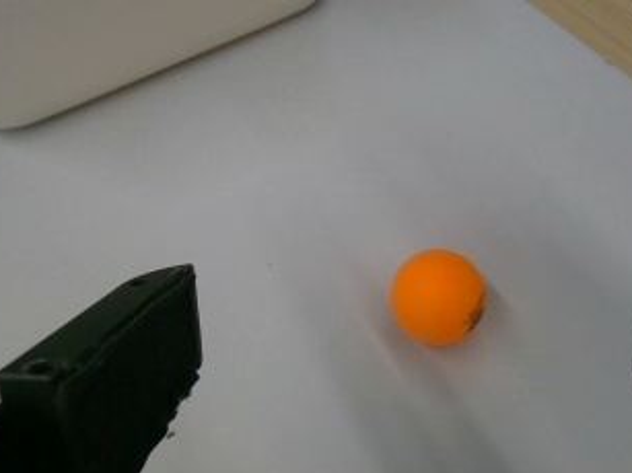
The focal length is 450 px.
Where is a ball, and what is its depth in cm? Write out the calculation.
Pixel: (439, 297)
Opposite edges: (416, 339), (459, 253)
Size in the image = sqrt((459 - 416)**2 + (339 - 253)**2) = 96 px
Physical size ~ 4.0 cm
Distance from the camera = focal length * physical size / size in the image = 450 * 4.0 / 96 = 18.8 cm
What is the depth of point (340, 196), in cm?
23.9
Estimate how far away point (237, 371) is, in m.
0.198
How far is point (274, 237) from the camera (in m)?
0.229
